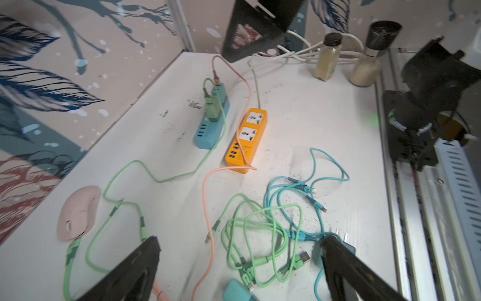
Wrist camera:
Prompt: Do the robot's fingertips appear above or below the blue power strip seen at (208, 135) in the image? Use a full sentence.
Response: In the image, the robot's fingertips are below the blue power strip seen at (208, 135).

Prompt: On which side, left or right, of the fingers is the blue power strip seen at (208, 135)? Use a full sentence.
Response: In this image, the blue power strip seen at (208, 135) sits on the gripper's left.

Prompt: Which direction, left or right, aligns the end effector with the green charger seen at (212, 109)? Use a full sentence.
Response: To center on the green charger seen at (212, 109), the arm must translate left.

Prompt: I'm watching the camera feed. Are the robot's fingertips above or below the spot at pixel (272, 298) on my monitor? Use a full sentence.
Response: The robot's fingertips appear above the spot at pixel (272, 298) in the picture.

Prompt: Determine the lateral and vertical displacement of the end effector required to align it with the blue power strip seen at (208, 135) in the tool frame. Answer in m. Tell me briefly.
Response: Go 0.074 m left and 0.071 m down.

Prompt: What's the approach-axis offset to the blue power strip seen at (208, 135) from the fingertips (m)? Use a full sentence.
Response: For the fingertips to be even with the blue power strip seen at (208, 135), the arm must advance 0.307 m.

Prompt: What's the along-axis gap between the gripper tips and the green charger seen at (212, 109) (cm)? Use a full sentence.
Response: The approach depth from the fingertips to the green charger seen at (212, 109) is about 32.5 cm.

